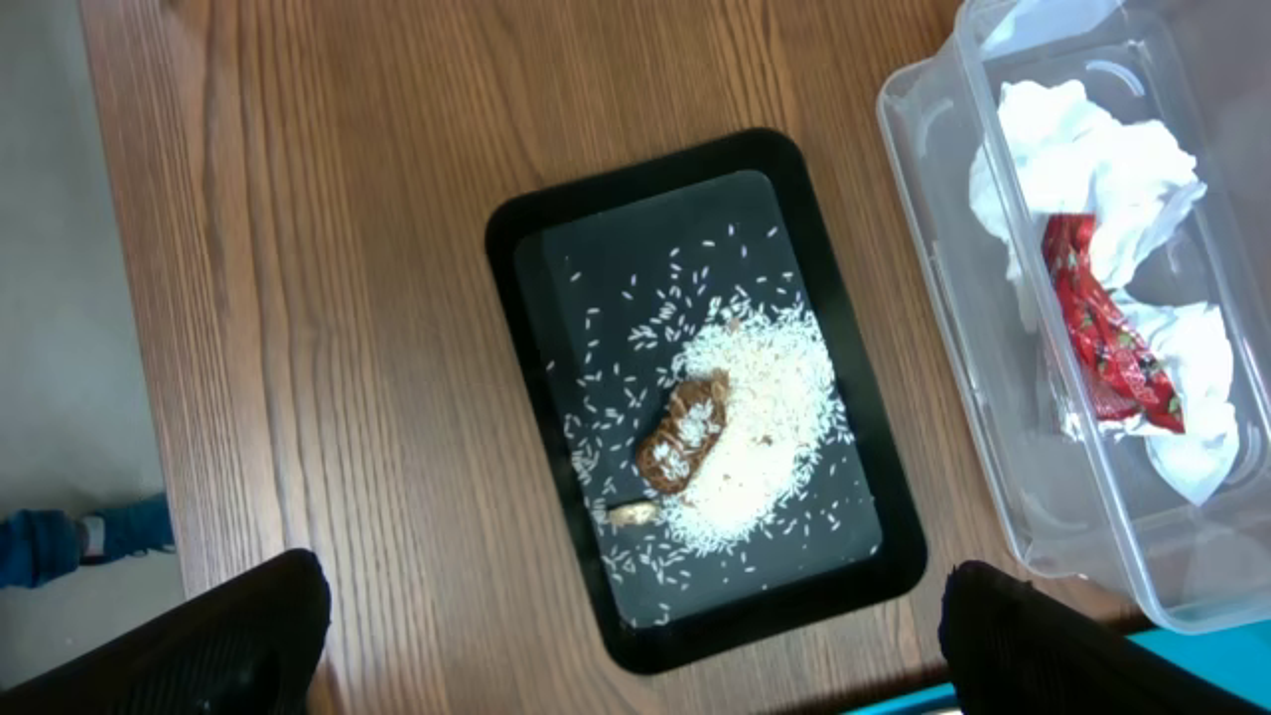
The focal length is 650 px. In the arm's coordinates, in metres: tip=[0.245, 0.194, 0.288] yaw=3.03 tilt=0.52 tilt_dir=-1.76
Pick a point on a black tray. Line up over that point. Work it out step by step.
Black tray: at (584, 235)
Going straight down, the gripper lands at: (614, 447)
Offset right in the image ≈ -0.019 m
Offset up in the image ≈ 0.129 m
Image right, in the arm's axes = (cos(yaw), sin(yaw)) = (cos(3.03), sin(3.03)) = (-0.994, 0.111)
Image up, in the arm's axes = (-sin(yaw), cos(yaw)) = (-0.111, -0.994)
Move = offset right × image right + offset up × image up = -0.019 × (-0.994, 0.111) + 0.129 × (-0.111, -0.994) = (0.005, -0.130) m
New position = tip + move = (0.245, 0.194) + (0.005, -0.130) = (0.250, 0.064) m
Length of the move = √(0.005² + (-0.130)²) = 0.130 m
Lined up before moving (within 0.02 m)? 0.130 ≥ 0.02, so no
